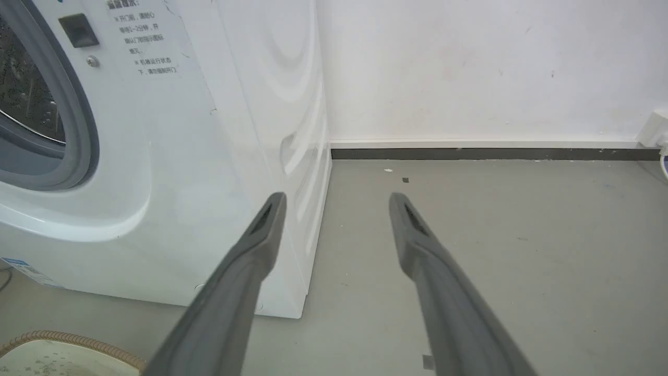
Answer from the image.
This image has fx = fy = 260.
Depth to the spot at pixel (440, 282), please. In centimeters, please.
About 7.1 centimeters from the camera.
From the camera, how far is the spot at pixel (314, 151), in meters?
It's roughly 0.554 meters from the lens.
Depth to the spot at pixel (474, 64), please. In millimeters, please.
Close to 610 millimeters.
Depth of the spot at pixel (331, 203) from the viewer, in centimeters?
Roughly 69.7 centimeters.
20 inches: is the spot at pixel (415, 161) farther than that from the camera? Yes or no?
yes
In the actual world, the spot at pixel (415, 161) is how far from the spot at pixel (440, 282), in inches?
Roughly 30.2 inches in a straight line.
